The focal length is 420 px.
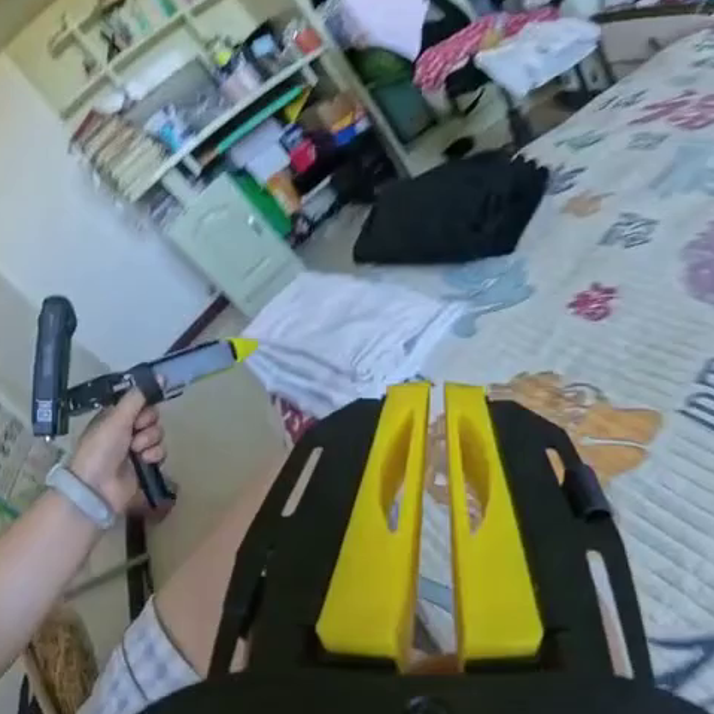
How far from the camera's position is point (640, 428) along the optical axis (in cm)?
24.9

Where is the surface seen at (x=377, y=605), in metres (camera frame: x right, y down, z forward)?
(0.002, 0.040, 0.061)

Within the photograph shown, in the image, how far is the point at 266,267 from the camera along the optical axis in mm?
2047

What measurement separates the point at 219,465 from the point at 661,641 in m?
1.533

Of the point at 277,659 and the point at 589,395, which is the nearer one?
the point at 277,659

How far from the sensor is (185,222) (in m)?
1.826

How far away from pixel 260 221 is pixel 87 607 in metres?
1.714

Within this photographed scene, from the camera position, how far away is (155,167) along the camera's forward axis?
5.530 feet

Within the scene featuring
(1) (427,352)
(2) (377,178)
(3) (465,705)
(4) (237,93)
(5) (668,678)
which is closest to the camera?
(3) (465,705)

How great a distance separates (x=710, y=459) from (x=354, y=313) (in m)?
0.419

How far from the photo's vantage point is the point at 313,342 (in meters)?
0.520

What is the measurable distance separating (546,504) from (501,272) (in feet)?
1.430

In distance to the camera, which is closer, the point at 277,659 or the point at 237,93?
the point at 277,659

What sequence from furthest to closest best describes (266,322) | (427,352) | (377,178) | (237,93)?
(377,178) > (237,93) > (266,322) > (427,352)

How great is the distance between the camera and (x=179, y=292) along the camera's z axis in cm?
243.2

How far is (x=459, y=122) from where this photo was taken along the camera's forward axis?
6.697ft

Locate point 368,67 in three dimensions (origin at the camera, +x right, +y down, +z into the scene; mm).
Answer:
(2, -1386, 1785)

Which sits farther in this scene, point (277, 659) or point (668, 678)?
point (668, 678)

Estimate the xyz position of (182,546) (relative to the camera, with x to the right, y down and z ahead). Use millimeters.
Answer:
(-644, 645, 1353)

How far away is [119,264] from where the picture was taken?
220.0 centimetres

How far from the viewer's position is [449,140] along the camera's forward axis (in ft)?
6.830

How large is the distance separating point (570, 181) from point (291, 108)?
1.913 metres

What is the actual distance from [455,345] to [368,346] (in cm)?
10.2
